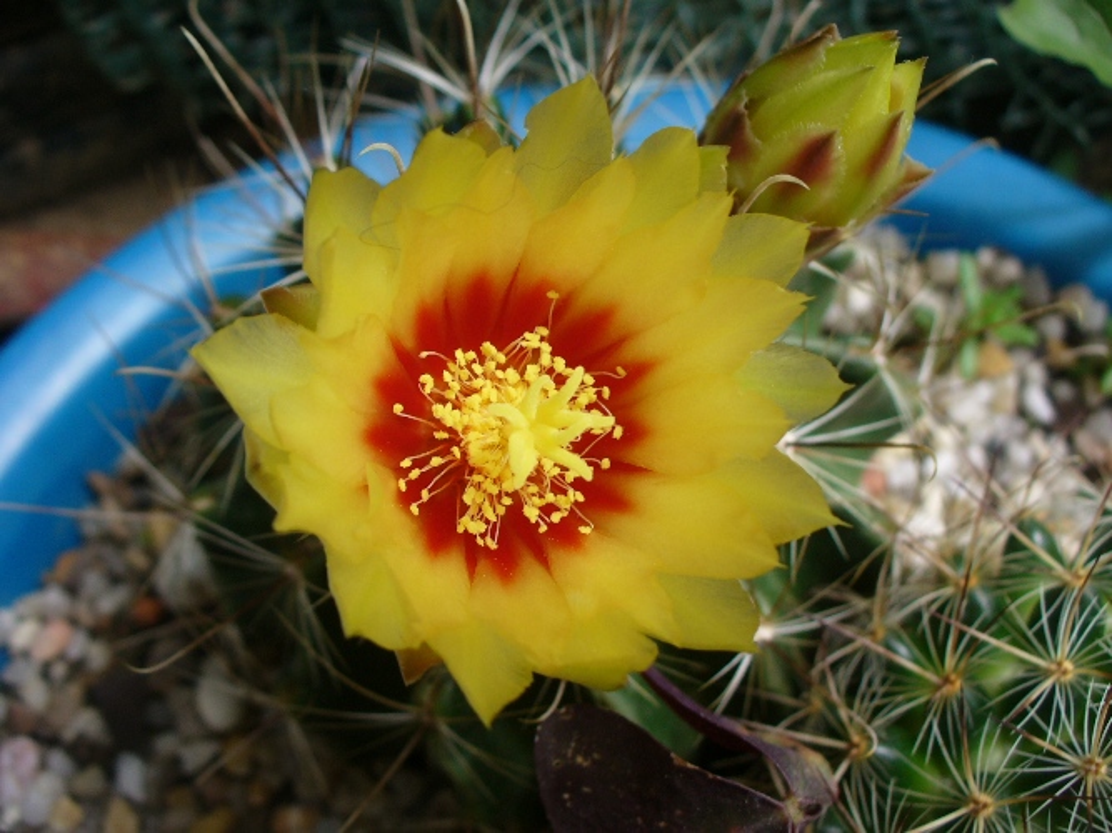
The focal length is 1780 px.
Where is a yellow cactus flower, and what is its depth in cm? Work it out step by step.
Location: (534, 400)
Endpoints: (279, 290), (824, 525)
Apparent size = sqrt((824 - 279)**2 + (525 - 290)**2) = 594 px
True size ~ 5.8 cm
Distance = focal length * true size / apparent size = 1780 * 5.8 / 594 = 17.4 cm
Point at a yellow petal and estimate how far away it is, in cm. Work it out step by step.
Location: (692, 527)
Endpoints: (587, 505), (776, 548)
Apparent size = sqrt((776 - 587)**2 + (548 - 505)**2) = 194 px
True size ~ 1.9 cm
Distance = focal length * true size / apparent size = 1780 * 1.9 / 194 = 17.4 cm
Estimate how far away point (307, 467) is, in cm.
16.3
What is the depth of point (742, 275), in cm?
17.6
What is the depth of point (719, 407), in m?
0.175
